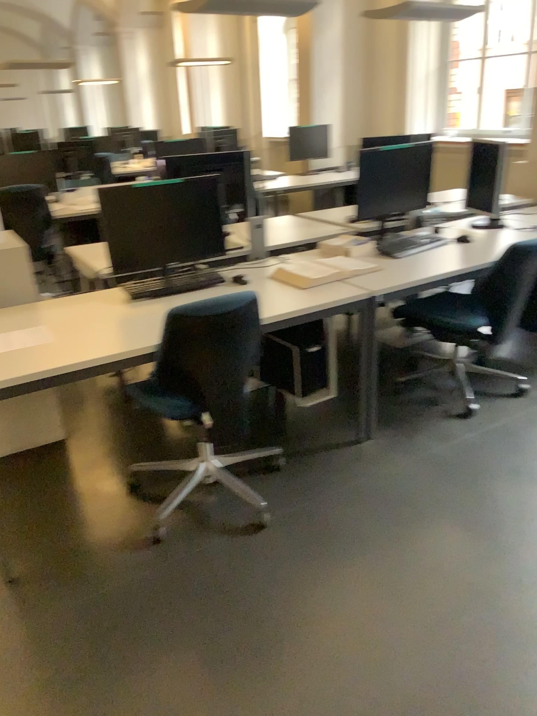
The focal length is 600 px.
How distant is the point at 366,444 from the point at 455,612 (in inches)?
39.2

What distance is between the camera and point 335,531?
7.20 feet

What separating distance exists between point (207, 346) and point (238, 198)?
1765 mm

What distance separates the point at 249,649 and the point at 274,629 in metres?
0.10

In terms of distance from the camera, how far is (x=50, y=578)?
203 cm

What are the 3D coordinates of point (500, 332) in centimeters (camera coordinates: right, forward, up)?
(129, 330, 10)

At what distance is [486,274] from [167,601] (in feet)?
6.35

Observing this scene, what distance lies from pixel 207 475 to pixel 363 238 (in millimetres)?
1842

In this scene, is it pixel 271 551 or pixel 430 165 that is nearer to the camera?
pixel 271 551

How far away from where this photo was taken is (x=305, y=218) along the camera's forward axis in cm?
401

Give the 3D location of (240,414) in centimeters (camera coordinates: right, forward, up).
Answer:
(-10, 223, -24)

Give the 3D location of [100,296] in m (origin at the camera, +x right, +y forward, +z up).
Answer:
(-0.73, 2.61, 0.23)

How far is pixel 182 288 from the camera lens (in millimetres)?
2709

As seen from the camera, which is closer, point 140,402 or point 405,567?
point 405,567

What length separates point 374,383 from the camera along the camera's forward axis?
3229 mm

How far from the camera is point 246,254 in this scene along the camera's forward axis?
10.4 feet

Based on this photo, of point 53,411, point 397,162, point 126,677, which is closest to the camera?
point 126,677

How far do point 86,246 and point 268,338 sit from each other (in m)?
0.95

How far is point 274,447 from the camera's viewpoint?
2.54 metres

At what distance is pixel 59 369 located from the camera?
1.87 metres

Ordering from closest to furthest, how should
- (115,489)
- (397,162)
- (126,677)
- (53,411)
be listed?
1. (126,677)
2. (115,489)
3. (53,411)
4. (397,162)

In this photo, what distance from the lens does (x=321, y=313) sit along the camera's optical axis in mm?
2340
